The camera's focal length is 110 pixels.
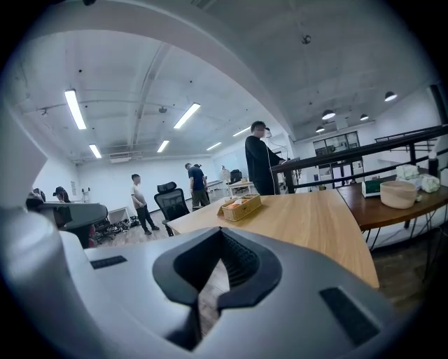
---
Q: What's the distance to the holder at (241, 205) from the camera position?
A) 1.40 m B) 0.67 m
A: B)
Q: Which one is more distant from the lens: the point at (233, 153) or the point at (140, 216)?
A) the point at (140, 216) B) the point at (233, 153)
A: B)
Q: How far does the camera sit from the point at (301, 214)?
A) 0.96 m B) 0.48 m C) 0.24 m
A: B)
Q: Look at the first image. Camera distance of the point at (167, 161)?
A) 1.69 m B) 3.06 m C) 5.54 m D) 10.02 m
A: C)
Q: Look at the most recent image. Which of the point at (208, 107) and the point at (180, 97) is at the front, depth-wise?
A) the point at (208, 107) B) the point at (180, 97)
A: B)
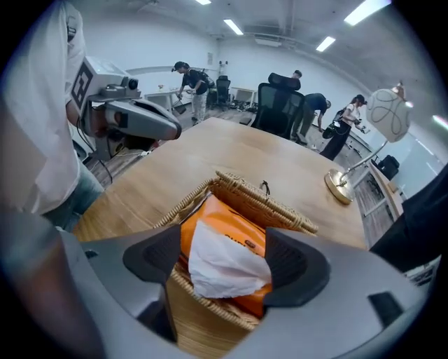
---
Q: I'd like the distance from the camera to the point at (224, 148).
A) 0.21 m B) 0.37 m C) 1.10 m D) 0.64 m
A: B)
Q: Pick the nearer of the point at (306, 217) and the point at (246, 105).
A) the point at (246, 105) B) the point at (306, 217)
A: B)
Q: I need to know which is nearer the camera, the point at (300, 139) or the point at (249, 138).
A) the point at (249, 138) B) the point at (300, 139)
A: A)
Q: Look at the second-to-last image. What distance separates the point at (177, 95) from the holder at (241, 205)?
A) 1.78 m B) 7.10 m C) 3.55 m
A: C)
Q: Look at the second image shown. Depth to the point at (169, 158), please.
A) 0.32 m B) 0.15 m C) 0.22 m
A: A)
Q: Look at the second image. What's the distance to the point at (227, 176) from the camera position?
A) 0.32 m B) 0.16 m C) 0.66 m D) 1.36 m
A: B)
